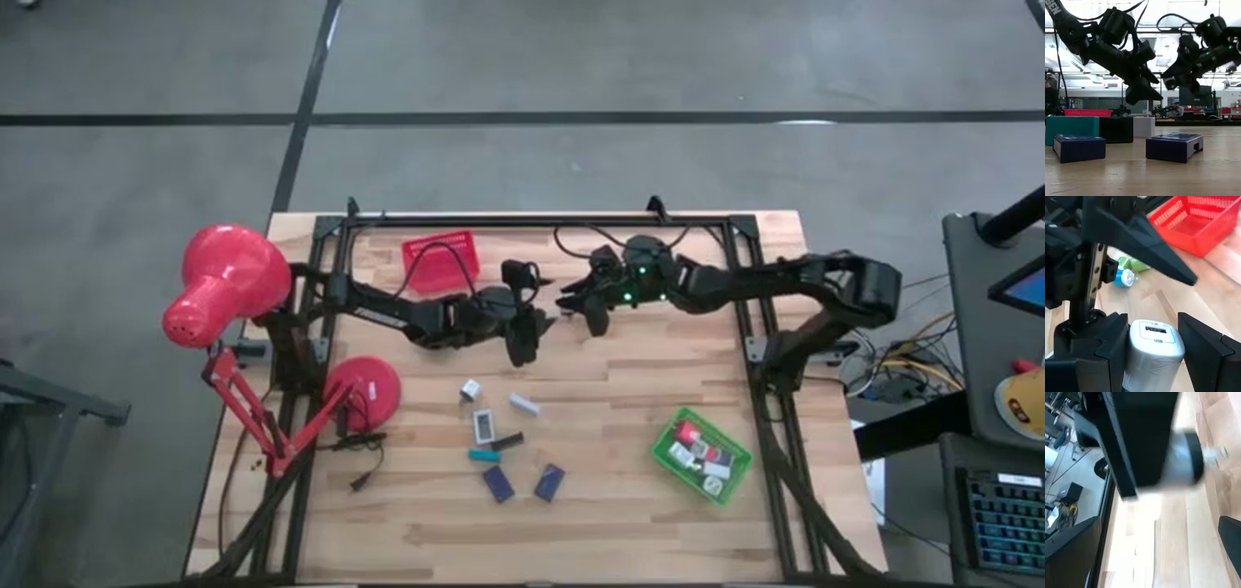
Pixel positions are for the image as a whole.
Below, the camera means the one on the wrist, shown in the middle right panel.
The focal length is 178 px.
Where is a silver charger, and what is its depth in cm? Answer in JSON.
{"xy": [1153, 345], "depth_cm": 8.6}
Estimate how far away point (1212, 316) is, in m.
0.236
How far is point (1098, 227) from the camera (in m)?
0.106
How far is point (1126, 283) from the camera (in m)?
0.345
